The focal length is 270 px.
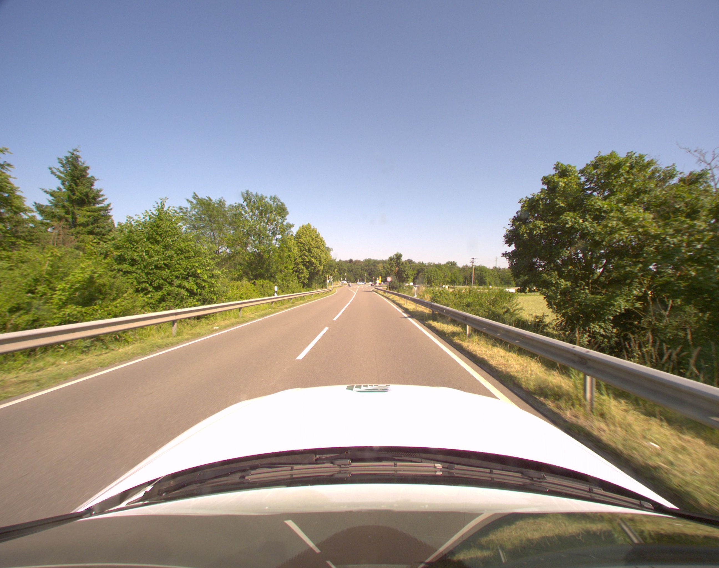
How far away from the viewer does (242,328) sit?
30.9 ft

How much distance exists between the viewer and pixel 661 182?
6.04 meters

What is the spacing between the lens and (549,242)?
28.0 ft

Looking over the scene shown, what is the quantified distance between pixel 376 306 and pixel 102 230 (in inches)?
1141

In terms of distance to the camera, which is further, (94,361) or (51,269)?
(51,269)

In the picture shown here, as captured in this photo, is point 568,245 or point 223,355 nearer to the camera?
point 223,355

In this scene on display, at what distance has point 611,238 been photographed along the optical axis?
509 centimetres

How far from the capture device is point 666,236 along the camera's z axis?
530 cm

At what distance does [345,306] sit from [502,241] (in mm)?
11170

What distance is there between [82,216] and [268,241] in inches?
738

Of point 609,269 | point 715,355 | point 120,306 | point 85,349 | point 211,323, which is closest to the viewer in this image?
point 715,355

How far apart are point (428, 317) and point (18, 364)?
11273mm

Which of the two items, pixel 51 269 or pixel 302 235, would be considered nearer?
pixel 51 269

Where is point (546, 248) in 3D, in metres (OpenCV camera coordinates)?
(5.56, -1.02, 8.24)

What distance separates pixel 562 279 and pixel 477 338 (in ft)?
10.9

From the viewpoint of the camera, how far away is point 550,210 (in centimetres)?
823

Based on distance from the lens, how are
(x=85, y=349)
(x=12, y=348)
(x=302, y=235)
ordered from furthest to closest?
(x=302, y=235) → (x=85, y=349) → (x=12, y=348)

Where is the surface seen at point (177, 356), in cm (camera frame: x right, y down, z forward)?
(-404, 157, 581)

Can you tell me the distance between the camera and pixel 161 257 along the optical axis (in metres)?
10.7

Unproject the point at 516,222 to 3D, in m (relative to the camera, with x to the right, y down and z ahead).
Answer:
(5.29, -2.06, 9.34)

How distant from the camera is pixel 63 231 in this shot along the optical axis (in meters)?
25.7

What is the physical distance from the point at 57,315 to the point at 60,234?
27.9m

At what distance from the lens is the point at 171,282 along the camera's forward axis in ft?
36.8
